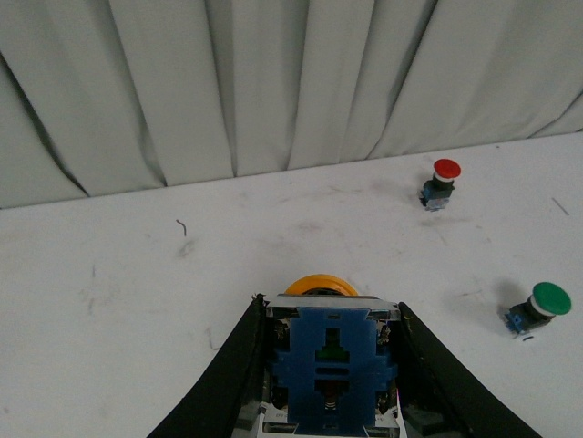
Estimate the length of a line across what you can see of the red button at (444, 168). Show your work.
Actual span ~ 3.6 cm
Opposite edges: (434, 168), (460, 168)
Span in pixels = 460 - 434 = 26 px
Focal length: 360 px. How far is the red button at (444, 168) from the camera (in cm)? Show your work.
Distance = focal length * actual span / span in pixels = 360 * 3.6 / 26 = 49.8 cm
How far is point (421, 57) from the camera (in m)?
0.460
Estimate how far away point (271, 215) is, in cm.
53.8
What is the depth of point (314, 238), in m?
0.514
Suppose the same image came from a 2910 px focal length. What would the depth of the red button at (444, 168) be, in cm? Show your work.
Distance = focal length * actual span / span in pixels = 2910 * 3.6 / 26 = 402.9 cm
